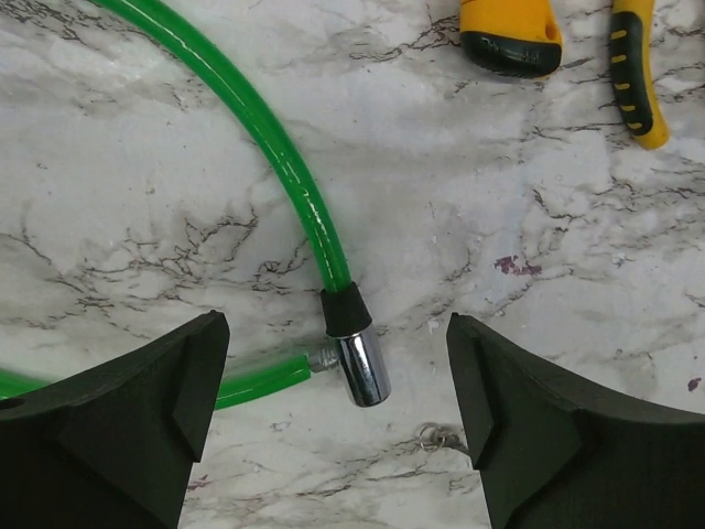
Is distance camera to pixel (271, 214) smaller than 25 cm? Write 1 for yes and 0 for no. 1
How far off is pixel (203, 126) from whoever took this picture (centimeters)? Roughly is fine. 17 cm, roughly.
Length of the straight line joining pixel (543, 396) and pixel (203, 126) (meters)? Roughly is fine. It's about 0.16 m.
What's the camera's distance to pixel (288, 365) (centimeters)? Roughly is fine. Estimated at 20 cm.
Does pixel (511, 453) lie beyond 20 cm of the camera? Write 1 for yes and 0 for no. 0
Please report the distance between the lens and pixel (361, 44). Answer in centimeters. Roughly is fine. Somewhere near 17 cm.
